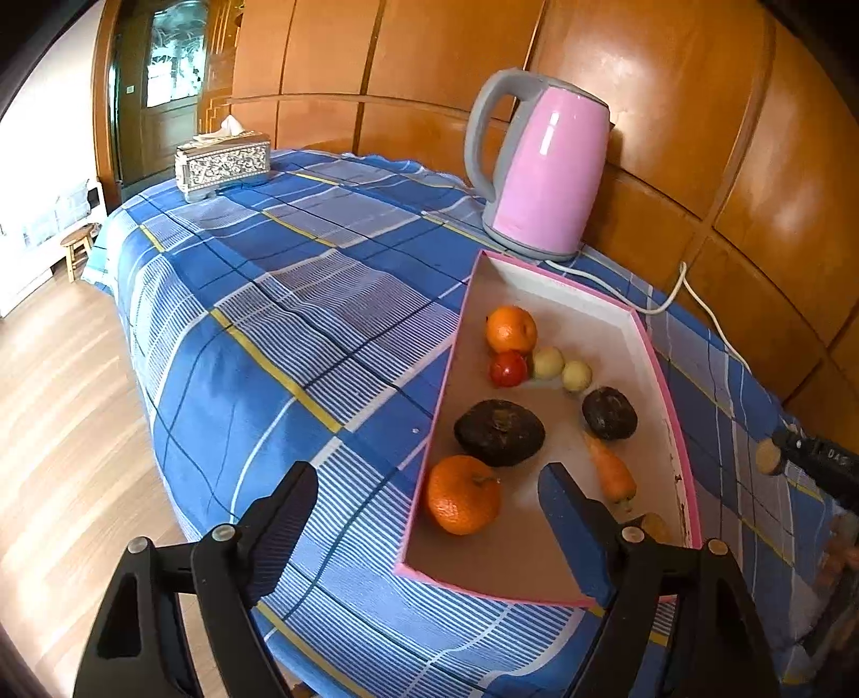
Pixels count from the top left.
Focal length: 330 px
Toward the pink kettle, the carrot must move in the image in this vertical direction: up.
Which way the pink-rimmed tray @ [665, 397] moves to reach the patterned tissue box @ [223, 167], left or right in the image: left.
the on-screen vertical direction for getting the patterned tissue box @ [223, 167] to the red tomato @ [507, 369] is down
